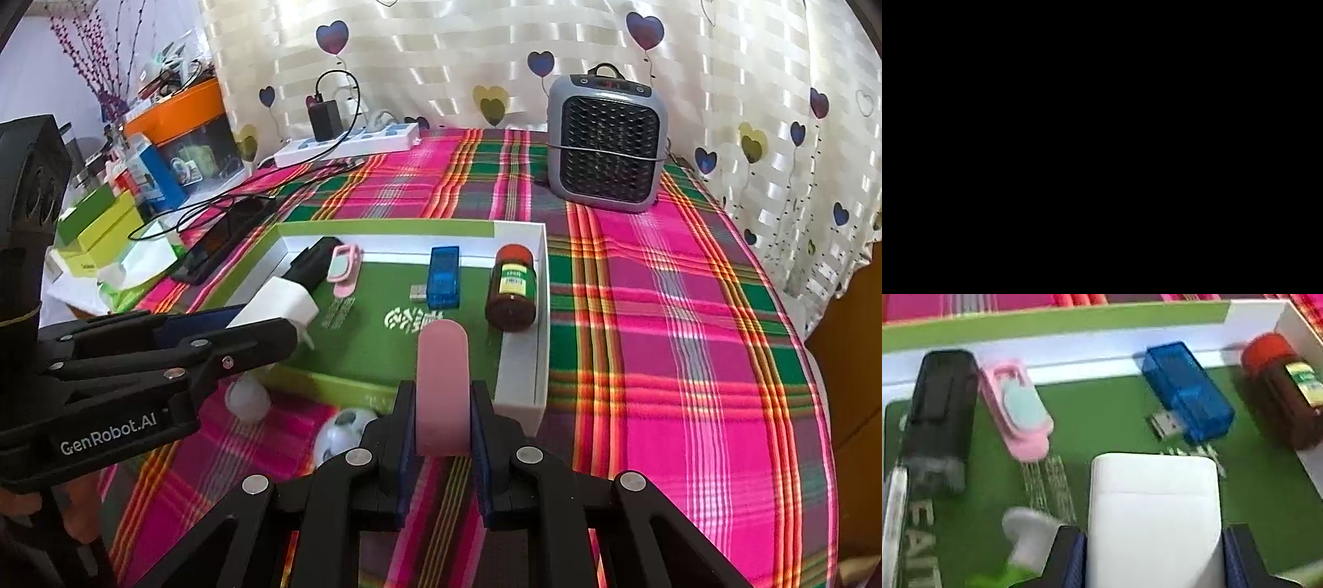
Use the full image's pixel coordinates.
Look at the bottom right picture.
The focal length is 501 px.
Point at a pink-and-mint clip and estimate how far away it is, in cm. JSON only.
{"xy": [1015, 411], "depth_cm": 19.2}
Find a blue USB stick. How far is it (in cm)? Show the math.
Location: (1188, 403)
Opposite edges: (1155, 345), (1218, 438)
Apparent span = √((1218 − 1155)² + (438 − 345)²) = 112 px
Physical span ≈ 5.4 cm
Distance from the camera = focal length × physical span / apparent span = 501 × 5.4 / 112 = 24.2 cm
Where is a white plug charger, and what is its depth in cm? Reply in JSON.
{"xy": [1155, 533], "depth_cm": 11.3}
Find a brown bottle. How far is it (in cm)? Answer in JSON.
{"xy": [1292, 399], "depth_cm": 22.0}
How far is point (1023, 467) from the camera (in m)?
0.199
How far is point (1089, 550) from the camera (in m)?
0.111
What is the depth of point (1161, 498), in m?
0.118
